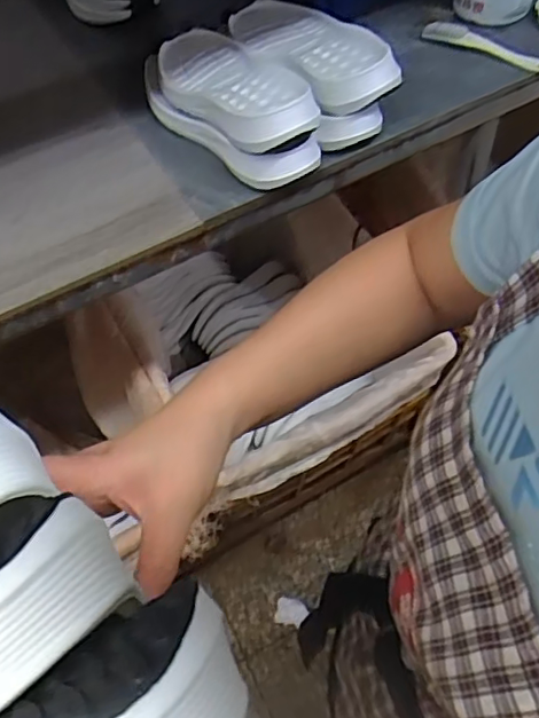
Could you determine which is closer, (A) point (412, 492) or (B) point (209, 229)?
(A) point (412, 492)

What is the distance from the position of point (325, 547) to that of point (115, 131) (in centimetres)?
103.0

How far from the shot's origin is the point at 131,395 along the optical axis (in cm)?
109.5

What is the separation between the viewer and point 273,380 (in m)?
0.397

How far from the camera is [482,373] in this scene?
0.956ft

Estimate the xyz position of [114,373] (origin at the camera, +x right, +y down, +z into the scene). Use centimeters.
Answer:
(-25.4, 2.4, 108.8)

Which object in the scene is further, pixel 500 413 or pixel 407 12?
pixel 407 12

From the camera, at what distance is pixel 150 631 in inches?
7.74

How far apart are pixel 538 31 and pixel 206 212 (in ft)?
1.627

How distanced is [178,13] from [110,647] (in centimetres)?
91.4

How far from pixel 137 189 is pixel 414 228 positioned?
386 millimetres

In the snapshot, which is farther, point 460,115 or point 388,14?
point 388,14

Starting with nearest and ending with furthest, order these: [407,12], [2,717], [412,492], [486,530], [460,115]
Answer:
[2,717]
[486,530]
[412,492]
[460,115]
[407,12]

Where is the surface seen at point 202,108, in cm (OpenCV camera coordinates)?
(-7.2, -26.8, 70.1)

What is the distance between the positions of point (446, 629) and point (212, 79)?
0.651 m

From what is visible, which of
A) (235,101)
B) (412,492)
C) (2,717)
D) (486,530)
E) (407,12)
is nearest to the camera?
(2,717)

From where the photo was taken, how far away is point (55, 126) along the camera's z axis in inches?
36.59

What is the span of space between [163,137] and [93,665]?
2.202 ft

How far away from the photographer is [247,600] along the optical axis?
1426mm

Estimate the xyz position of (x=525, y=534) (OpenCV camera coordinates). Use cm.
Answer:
(10.4, 7.1, 27.4)

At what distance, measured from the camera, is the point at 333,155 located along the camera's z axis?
2.341 feet

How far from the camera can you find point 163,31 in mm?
908

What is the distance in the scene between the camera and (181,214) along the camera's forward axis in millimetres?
689
